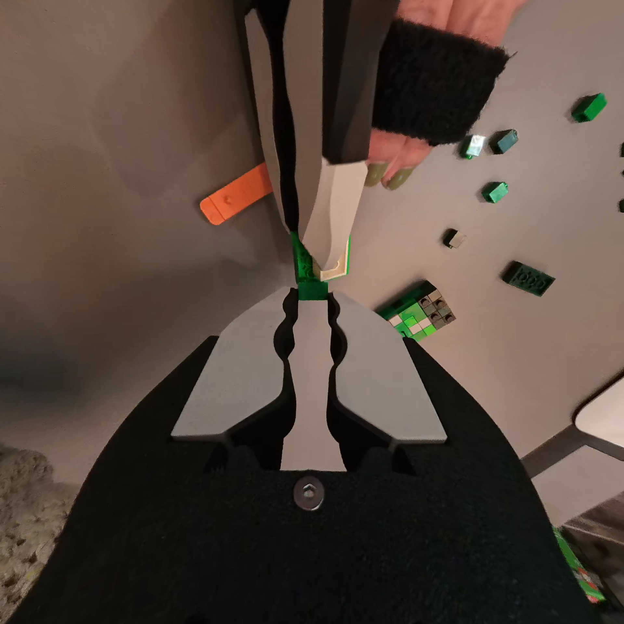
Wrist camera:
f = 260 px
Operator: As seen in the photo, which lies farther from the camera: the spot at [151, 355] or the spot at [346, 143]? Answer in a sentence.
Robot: Of the two, the spot at [151, 355] and the spot at [346, 143], the farther is the spot at [151, 355].
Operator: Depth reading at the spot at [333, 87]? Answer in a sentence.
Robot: The z-distance from the camera to the spot at [333, 87] is 64 mm.
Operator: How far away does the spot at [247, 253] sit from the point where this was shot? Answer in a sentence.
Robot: The range from the camera to the spot at [247, 253] is 183 mm.
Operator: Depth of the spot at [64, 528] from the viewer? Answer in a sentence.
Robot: The photo places the spot at [64, 528] at a depth of 48 mm.
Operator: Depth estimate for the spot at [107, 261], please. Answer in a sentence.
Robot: The distance from the camera to the spot at [107, 261] is 181 mm.
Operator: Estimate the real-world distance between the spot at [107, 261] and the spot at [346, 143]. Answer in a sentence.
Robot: distance from the spot at [107, 261] to the spot at [346, 143] is roughly 185 mm
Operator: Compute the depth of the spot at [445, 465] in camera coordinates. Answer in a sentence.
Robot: The camera sees the spot at [445, 465] at a depth of 57 mm.
